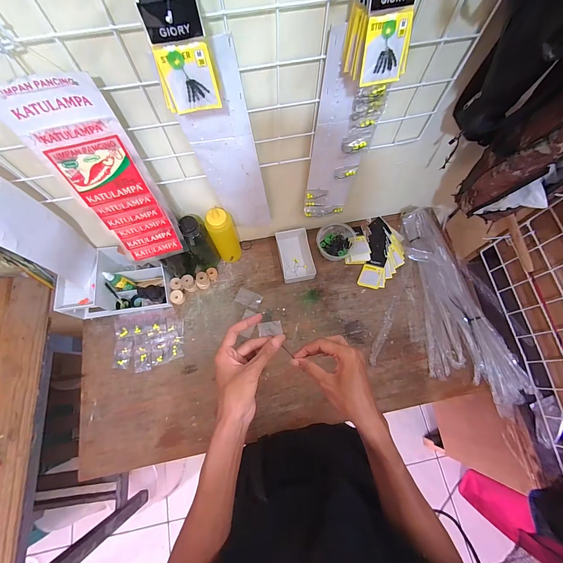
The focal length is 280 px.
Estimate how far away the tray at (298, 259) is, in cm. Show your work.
Endpoints: (290, 230), (301, 281)
Real span ≈ 14.1 cm
Apparent span = sqrt((301 - 290)^2 + (281 - 230)^2) = 52 px
Depth = focal length * real span / apparent span = 280 * 14.1 / 52 = 75.9 cm
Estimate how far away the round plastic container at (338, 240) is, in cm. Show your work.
Endpoints: (316, 236), (355, 236)
Real span ≈ 10.6 cm
Apparent span = 355 - 316 = 39 px
Depth = focal length * real span / apparent span = 280 * 10.6 / 39 = 76.1 cm
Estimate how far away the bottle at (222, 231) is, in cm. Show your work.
Endpoints: (212, 208), (238, 260)
Real span ≈ 14.3 cm
Apparent span = sqrt((238 - 212)^2 + (260 - 208)^2) = 58 px
Depth = focal length * real span / apparent span = 280 * 14.3 / 58 = 69.0 cm
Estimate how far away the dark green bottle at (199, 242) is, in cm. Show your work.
Endpoints: (185, 215), (210, 267)
Real span ≈ 14.2 cm
Apparent span = sqrt((210 - 185)^2 + (267 - 215)^2) = 58 px
Depth = focal length * real span / apparent span = 280 * 14.2 / 58 = 68.6 cm
